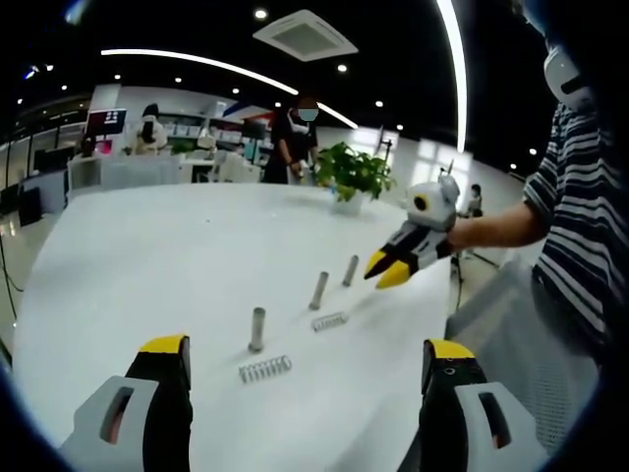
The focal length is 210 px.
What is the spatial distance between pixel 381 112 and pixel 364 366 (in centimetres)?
525.6

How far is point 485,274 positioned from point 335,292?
4.227 meters

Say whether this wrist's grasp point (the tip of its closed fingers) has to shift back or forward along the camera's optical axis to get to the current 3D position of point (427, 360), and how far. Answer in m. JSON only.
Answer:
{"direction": "back", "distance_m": 0.032}

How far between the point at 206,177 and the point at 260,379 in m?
3.058

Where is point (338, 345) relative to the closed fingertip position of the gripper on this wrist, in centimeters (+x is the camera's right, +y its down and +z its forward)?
(2.8, 6.7, 11.6)

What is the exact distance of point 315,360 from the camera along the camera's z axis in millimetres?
204

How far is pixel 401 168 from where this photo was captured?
4.383 metres

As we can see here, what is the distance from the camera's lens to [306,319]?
267 mm

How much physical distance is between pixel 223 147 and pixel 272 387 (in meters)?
5.009

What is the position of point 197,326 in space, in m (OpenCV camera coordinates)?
(-0.135, 0.098, 0.202)

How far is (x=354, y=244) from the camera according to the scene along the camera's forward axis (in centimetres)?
59.3

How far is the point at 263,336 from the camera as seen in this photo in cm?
22.1

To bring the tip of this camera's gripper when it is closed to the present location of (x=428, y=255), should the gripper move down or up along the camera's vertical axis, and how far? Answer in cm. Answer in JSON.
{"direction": "up", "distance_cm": 4.2}

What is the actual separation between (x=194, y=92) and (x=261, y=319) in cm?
513.5

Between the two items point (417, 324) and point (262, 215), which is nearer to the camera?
point (417, 324)

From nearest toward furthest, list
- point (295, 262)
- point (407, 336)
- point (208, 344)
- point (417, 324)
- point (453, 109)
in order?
point (208, 344) → point (407, 336) → point (417, 324) → point (295, 262) → point (453, 109)

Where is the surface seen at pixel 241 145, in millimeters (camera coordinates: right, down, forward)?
(-1667, -2287, 4300)

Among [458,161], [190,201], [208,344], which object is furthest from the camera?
[458,161]

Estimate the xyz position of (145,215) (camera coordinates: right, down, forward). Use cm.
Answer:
(-46.8, -7.6, 44.5)

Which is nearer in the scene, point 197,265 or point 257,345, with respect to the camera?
point 257,345

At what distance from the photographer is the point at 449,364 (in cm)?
6.9

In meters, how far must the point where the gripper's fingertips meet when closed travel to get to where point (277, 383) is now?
0.100

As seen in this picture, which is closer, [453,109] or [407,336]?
[407,336]

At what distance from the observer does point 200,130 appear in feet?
11.654

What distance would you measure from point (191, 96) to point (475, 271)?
6809 mm

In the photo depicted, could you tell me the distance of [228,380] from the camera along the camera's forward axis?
0.508 feet

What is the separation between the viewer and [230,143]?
4.204m
